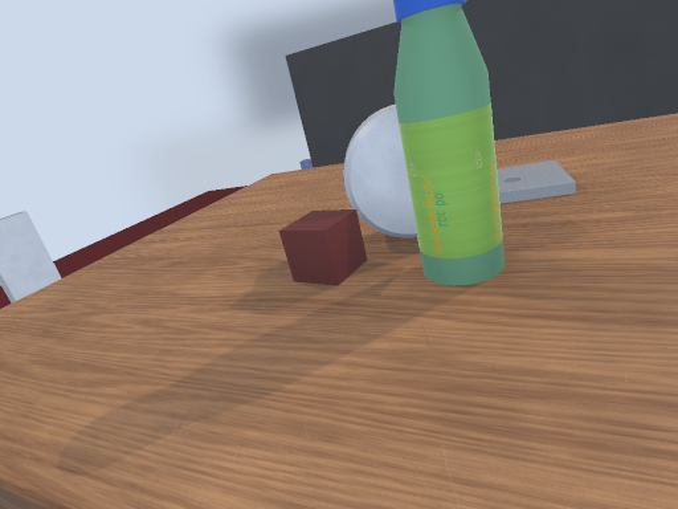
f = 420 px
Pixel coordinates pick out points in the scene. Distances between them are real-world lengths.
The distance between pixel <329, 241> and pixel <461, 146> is 3.4 inches.
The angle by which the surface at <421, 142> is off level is 90°.
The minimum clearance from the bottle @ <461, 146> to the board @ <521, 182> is 3.1 inches.
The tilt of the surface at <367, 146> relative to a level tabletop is 89°.
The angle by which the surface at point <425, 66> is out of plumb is 17°.
